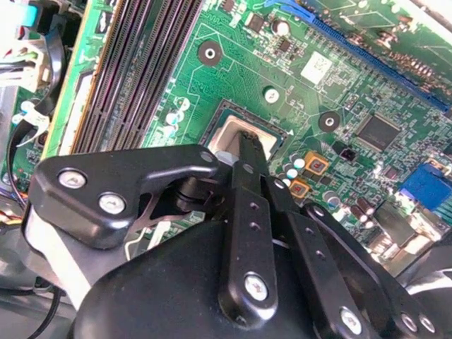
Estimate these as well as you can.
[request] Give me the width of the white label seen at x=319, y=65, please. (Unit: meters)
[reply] 0.011 m
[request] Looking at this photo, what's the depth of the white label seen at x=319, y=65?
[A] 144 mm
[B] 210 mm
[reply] A
